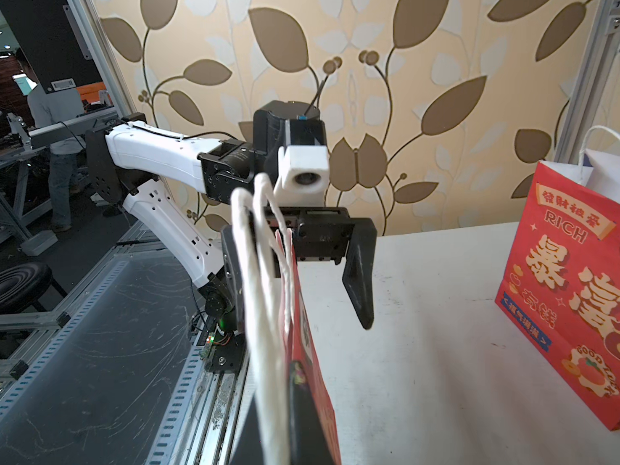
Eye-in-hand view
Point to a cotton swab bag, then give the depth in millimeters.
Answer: Not in frame
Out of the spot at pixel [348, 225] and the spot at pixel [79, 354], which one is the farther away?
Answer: The spot at pixel [79, 354]
